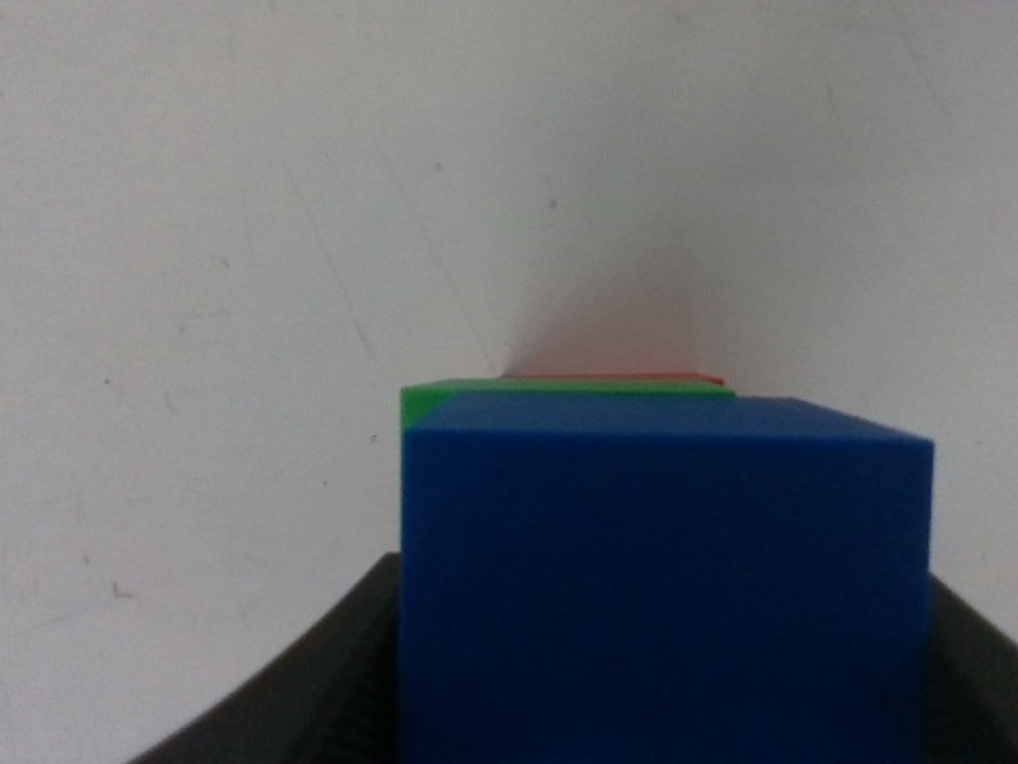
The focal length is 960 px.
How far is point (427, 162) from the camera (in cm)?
23.6
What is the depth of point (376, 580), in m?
0.110
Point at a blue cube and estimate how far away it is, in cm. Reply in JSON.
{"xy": [671, 574], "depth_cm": 10.0}
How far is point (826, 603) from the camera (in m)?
0.100
